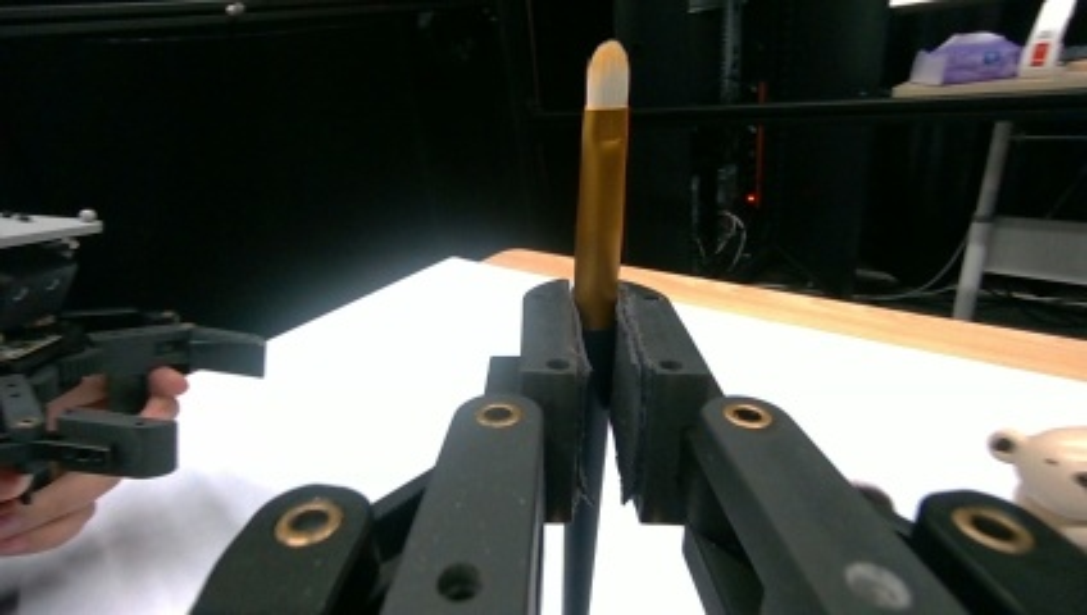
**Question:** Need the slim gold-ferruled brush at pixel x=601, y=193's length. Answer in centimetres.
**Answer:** about 4.8 centimetres

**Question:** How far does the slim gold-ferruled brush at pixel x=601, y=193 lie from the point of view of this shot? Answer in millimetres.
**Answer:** about 95 millimetres

